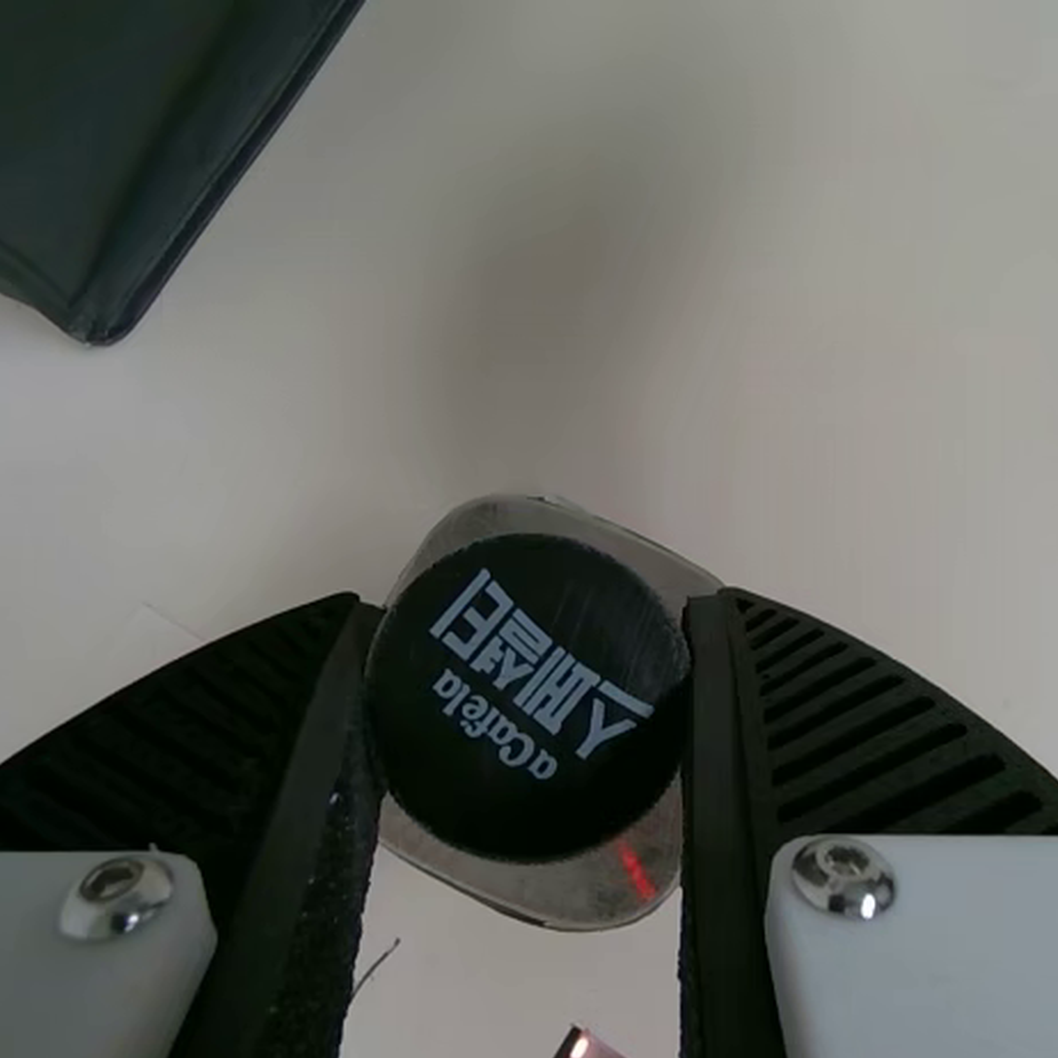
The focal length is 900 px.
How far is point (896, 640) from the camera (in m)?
0.264
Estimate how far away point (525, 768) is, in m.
0.104
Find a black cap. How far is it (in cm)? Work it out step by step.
Position in the image: (525, 669)
Edge pixels: (529, 534), (529, 859)
Size in pixels = 859 − 534 = 325 px
Physical size ≈ 3.8 cm
Distance = focal length × physical size / size in pixels = 900 × 3.8 / 325 = 10.5 cm
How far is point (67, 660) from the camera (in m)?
0.273
